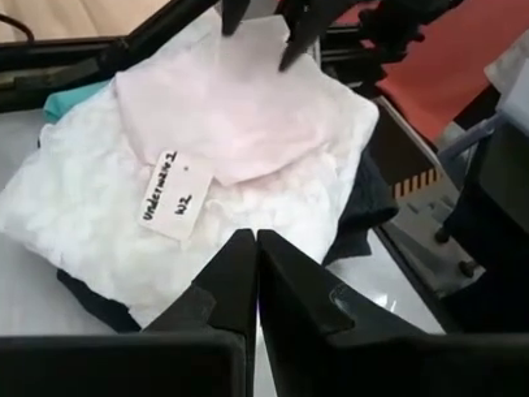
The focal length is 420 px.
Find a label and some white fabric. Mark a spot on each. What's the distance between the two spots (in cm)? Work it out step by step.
Label: at (181, 178), depth: about 27.5 cm
White fabric: at (213, 107), depth: about 29.5 cm
Offset across the image: about 5.4 cm
Depth offset = 29.5 - 27.5 = 2.0 cm
Straight-line distance = sqrt(offset across the image^2 + depth offset^2) = sqrt(5.4^2 + 2.0^2) = 5.8 cm
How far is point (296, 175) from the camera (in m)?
0.303
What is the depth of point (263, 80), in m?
0.307
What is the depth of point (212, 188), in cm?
27.6
